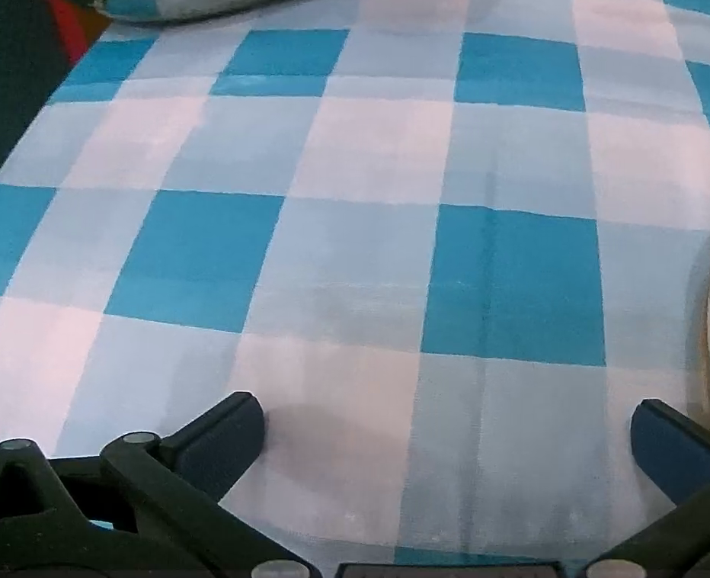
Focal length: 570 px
- Depth to the point at x=338, y=216, please.
A. 19.6 centimetres
B. 11.9 centimetres
C. 7.2 centimetres
D. 4.4 centimetres
- A.
- Estimate the distance between the camera and the point at x=263, y=113.
A. 39.6 centimetres
B. 23.2 centimetres
C. 115.1 centimetres
D. 67.5 centimetres
- B.
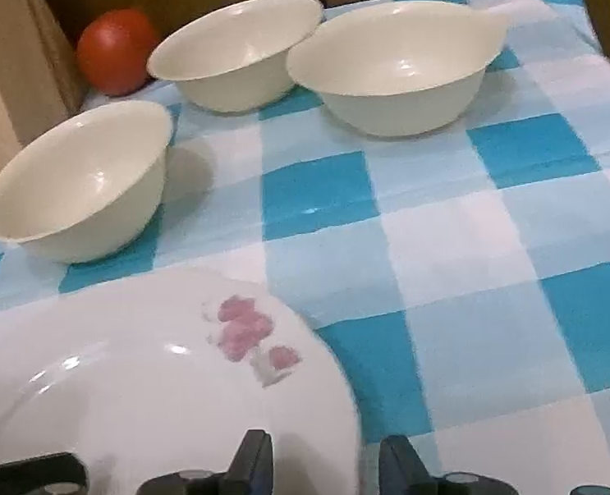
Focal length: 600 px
- Depth to the point at x=506, y=277, please.
A. 34.6 centimetres
B. 23.8 centimetres
C. 11.3 centimetres
D. 16.4 centimetres
- B.
- Estimate the distance between the camera and the point at x=207, y=216.
A. 31.3 centimetres
B. 56.7 centimetres
- A.
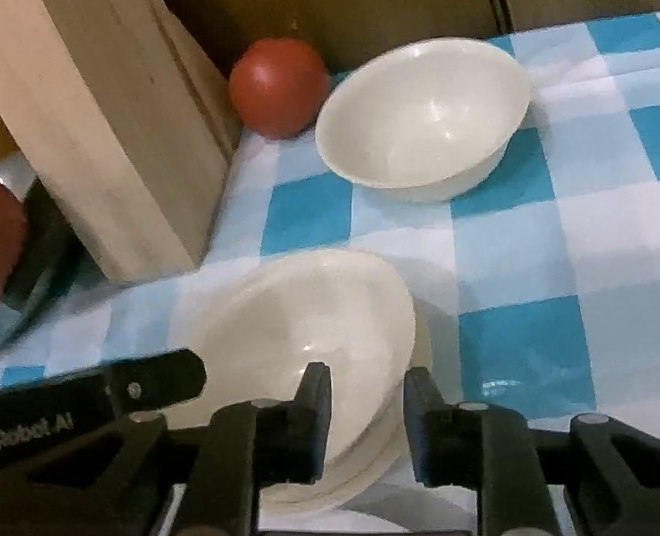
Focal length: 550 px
- Depth to the point at x=268, y=201, please.
A. 34.4 centimetres
B. 22.4 centimetres
- A.
- Estimate the distance between the camera and the point at x=427, y=48.
A. 71.4 centimetres
B. 19.6 centimetres
C. 30.2 centimetres
D. 46.4 centimetres
- C.
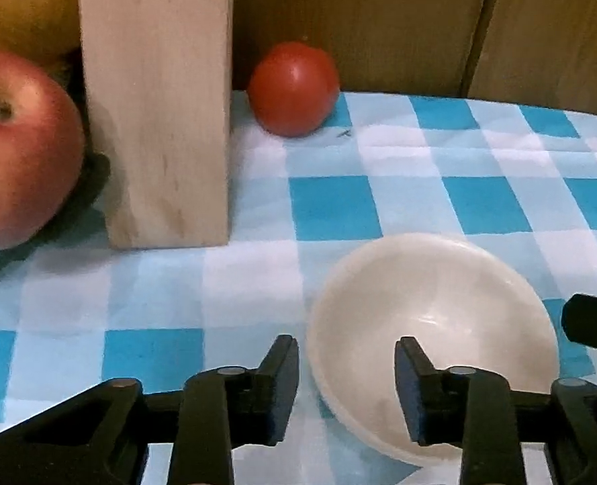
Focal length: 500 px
- Depth to the point at x=363, y=423, please.
A. 41.7 centimetres
B. 178.1 centimetres
C. 86.2 centimetres
D. 20.2 centimetres
- D.
- Estimate the distance between the camera and the point at x=333, y=258.
A. 176.8 centimetres
B. 29.9 centimetres
C. 97.8 centimetres
D. 54.0 centimetres
- B.
